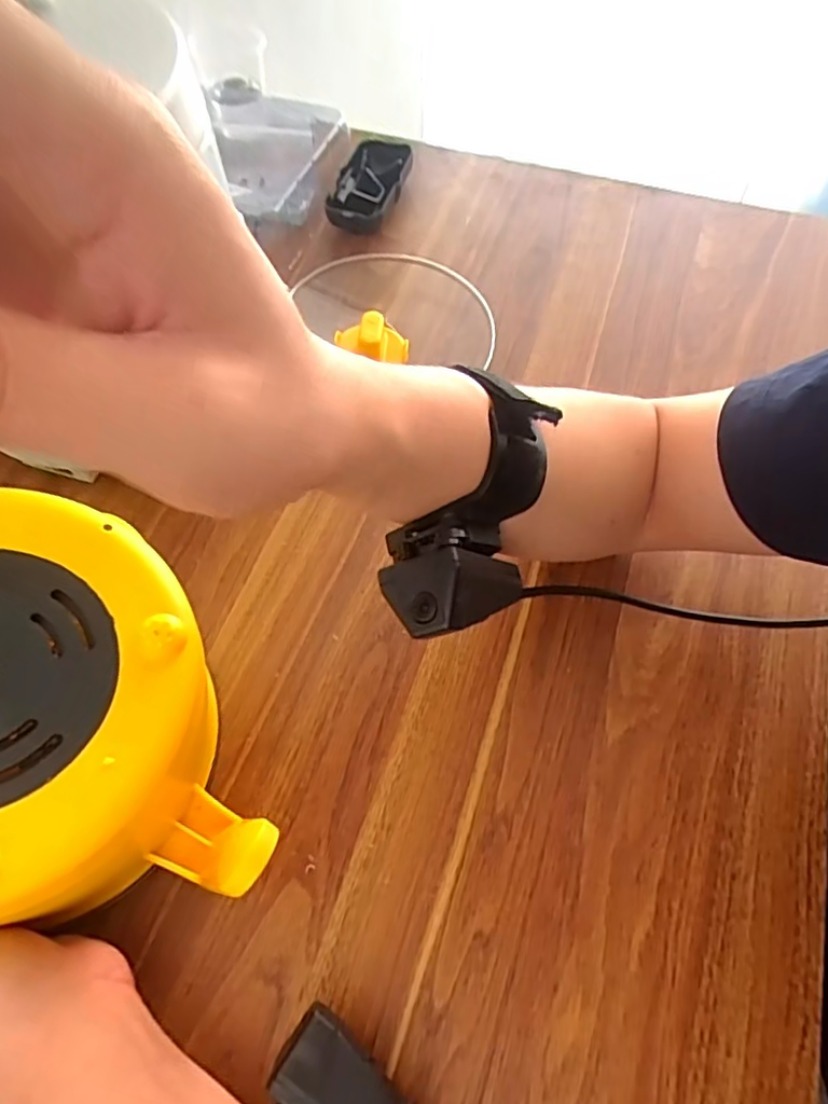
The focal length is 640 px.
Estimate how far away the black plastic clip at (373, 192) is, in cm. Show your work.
Endpoints: (395, 141), (348, 233)
Physical span ≈ 9.4 cm
Span in the image = √((395 - 348)² + (233 - 141)²) = 103 px
Depth = focal length × physical span / span in the image = 640 × 9.4 / 103 = 58.4 cm
